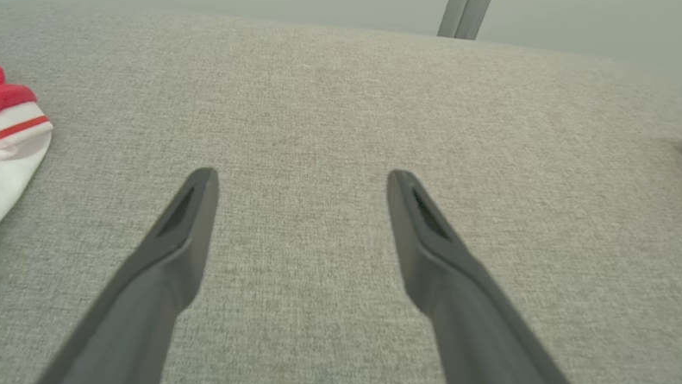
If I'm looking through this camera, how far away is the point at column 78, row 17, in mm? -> I'd estimate 327 millimetres.
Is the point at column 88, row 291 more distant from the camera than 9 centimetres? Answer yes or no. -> yes
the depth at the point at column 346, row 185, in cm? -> I'd estimate 22.3 centimetres.
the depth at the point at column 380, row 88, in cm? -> It's roughly 30.3 centimetres from the lens.
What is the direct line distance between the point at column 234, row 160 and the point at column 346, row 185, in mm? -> The distance is about 61 millimetres.
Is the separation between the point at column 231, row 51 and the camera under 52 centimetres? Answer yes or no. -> yes
